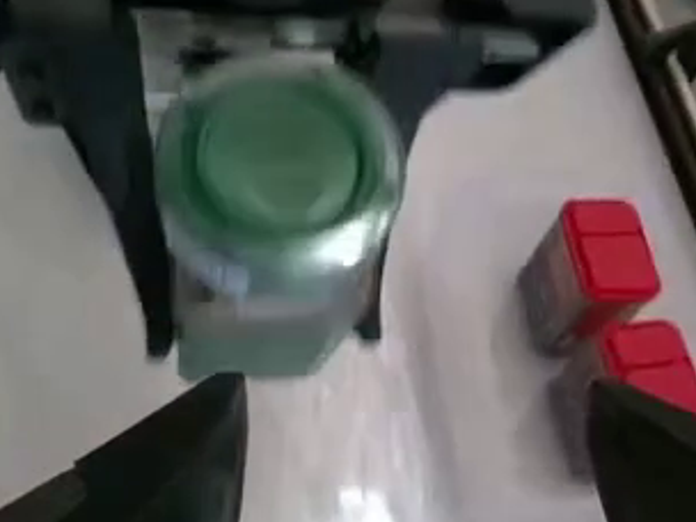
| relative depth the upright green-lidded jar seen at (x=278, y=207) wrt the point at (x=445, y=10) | -7.3 cm |
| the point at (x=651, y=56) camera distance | 64.1 cm |
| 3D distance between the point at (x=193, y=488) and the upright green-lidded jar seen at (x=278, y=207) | 6.2 cm |
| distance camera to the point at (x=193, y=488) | 8.1 cm |
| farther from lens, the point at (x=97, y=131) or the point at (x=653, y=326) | The point at (x=653, y=326) |
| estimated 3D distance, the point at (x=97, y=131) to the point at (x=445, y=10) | 10.0 cm |
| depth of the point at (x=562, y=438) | 45.1 cm |
